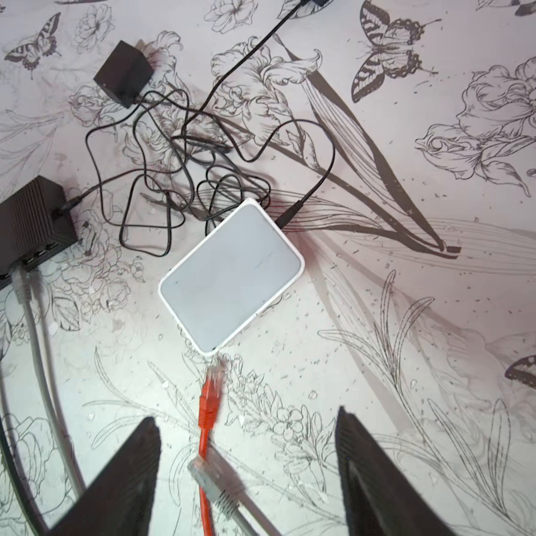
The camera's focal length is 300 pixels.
Operator: In a Cartesian frame with y pointing up over the image, would subtracting the y of the white switch from the y of the orange plug give a positive or negative number?
Robot: Negative
Operator: Scanning upward from the bottom edge of the image, which of the orange plug or the white switch do you hit last?
Robot: The white switch
